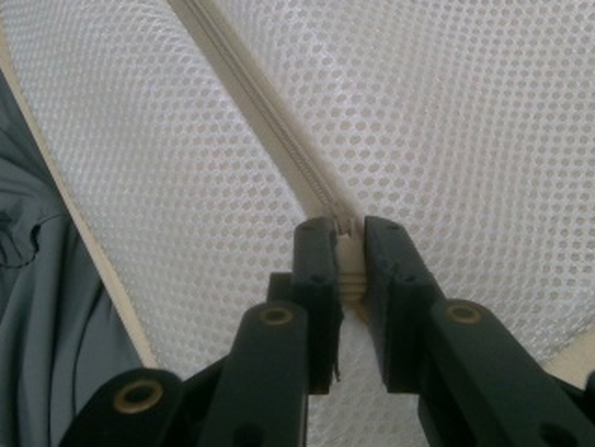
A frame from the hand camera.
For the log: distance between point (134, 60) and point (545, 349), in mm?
~163 millimetres
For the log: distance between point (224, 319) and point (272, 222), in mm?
~29 millimetres
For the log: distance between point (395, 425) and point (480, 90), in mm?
~119 millimetres
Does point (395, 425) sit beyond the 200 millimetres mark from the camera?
nope
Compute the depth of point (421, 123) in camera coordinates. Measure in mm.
Roughly 137 millimetres.
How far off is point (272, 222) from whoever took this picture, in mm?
Somewhere near 109 millimetres.
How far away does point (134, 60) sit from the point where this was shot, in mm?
Roughly 149 millimetres.
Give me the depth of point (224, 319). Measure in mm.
It's roughly 108 millimetres from the lens.
